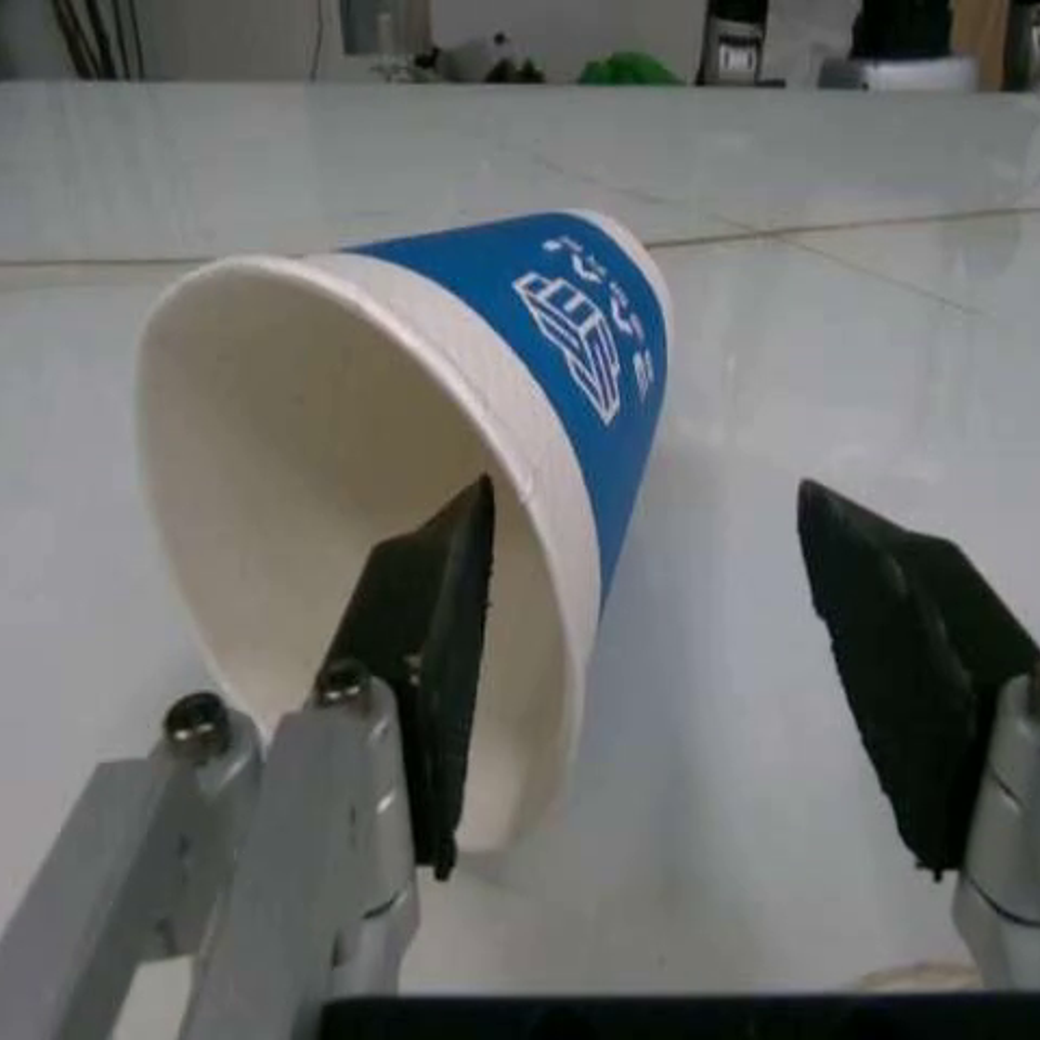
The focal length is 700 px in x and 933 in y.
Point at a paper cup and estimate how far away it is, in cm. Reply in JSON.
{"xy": [453, 330], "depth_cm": 10.5}
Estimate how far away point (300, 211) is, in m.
0.373
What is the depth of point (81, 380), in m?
0.254
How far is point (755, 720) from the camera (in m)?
0.155
